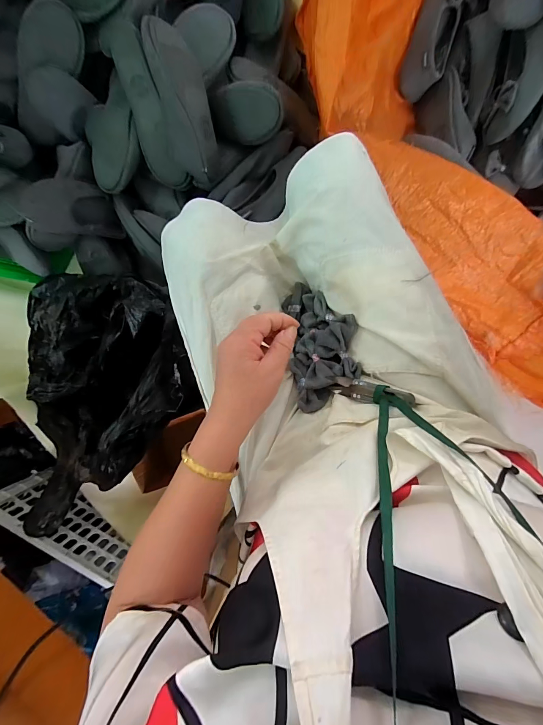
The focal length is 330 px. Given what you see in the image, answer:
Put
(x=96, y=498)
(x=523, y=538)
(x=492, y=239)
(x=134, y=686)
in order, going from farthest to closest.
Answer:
(x=96, y=498), (x=492, y=239), (x=134, y=686), (x=523, y=538)

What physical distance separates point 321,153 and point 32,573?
0.979 m

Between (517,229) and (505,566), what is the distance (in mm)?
623

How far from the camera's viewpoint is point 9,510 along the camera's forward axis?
75.8 cm

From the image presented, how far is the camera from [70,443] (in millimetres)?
769

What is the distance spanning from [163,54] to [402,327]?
22.87 inches

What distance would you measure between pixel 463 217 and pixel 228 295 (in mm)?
472

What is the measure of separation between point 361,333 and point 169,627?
1.107ft

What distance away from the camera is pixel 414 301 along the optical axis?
0.374 m

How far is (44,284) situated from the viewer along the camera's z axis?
71.3cm

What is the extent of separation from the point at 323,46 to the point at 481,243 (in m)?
0.434

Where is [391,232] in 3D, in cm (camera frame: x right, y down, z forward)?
(14.0, -15.2, 38.2)

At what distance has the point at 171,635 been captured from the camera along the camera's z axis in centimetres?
26.5

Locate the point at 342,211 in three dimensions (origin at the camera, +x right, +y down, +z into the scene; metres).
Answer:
(0.083, -0.176, 0.381)

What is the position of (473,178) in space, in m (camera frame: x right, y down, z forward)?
(0.354, -0.323, 0.571)

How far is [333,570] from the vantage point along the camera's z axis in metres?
0.198

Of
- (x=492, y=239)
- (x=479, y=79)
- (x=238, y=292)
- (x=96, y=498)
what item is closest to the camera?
(x=238, y=292)

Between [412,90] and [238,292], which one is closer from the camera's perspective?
[238,292]

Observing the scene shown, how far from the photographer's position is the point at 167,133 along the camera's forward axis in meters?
0.604

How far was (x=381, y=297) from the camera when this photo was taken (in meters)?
0.375

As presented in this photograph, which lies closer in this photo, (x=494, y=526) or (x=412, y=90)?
(x=494, y=526)

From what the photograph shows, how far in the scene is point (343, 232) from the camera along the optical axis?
383 mm

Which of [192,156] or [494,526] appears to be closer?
[494,526]
